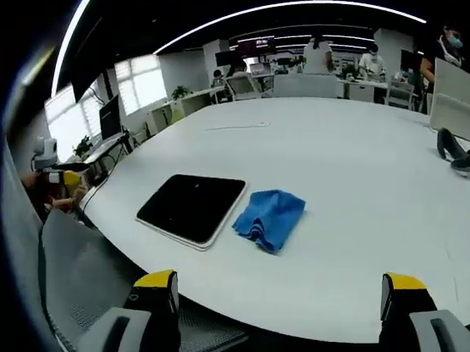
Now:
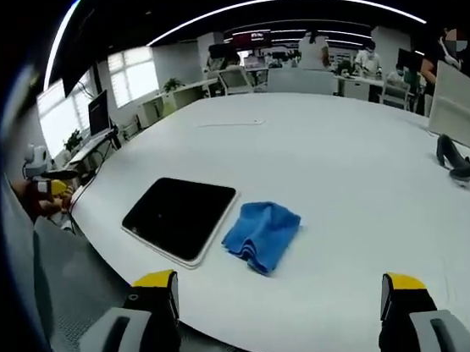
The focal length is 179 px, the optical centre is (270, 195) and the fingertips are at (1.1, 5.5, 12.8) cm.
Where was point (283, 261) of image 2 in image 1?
[289, 241]
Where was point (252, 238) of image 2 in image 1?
[260, 216]
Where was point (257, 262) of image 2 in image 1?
[265, 240]
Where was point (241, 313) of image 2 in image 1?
[249, 289]
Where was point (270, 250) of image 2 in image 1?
[277, 230]
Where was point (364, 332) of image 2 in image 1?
[366, 315]
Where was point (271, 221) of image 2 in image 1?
[278, 205]
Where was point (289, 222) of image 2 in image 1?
[294, 205]
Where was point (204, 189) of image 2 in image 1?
[215, 183]
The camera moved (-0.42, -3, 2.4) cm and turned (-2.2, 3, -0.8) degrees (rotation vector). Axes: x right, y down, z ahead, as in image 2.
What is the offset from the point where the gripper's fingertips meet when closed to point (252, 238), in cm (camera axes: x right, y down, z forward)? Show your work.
Same point in image 1: (260, 216)
Lens distortion: small
With the camera's turn undone = (260, 216) rotated by (2.2, -3, 0.8) degrees = (250, 209)
Shift in y = 209 - 238 = -29 px
Pixels from centre = 209 - 195 = 14 px
Depth = (focal length · move down - pixels from centre · move ahead) / shift = (179 · (-3) - 14 · 2.4) / (-29) = (-537 - 33.6) / (-29) = -570.6 / (-29) = 19.7 cm
Right of the camera = (x - centre x) · depth / focal length = (252 - 270) · 19.7 / 179 = -2.0 cm
Down from the camera = (y - centre y) · depth / focal length = (238 - 195) · 19.7 / 179 = 4.7 cm
From the fingertips = (right, down, depth) - fingertips = (-2.0, 4.7, 19.7) - (1.1, 5.5, 12.8) = (-3.1, -0.8, 6.9) cm
Between the fingers? no
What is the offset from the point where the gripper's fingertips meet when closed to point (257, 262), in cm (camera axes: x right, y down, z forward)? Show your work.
Same point in image 1: (265, 240)
Lens distortion: too large to triangulate
Estimated depth ≈ 20.4 cm
Right of the camera ≈ -1.5 cm
Down from the camera ≈ 8.1 cm
From the fingertips = (right, down, depth) - fingertips = (-1.5, 8.1, 20.4) - (1.1, 5.5, 12.8) = (-2.6, 2.6, 7.6) cm
Between the fingers? no
